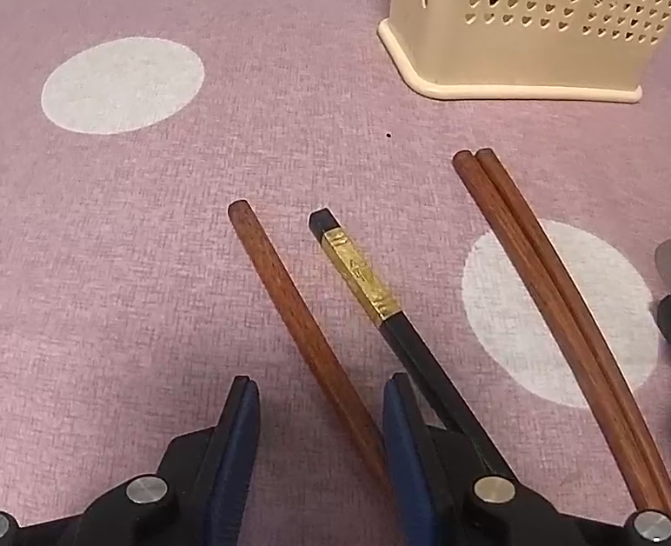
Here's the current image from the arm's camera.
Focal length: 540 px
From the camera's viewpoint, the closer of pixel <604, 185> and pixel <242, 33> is pixel <604, 185>.
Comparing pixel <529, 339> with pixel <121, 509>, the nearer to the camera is pixel <121, 509>.
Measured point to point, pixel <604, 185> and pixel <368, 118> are 0.097 meters apart.
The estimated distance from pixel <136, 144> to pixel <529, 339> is 0.146 meters.
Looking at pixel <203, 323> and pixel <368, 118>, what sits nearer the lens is pixel <203, 323>.
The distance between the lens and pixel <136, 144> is 0.176 meters.
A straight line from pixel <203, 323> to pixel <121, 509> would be 0.072 meters long.
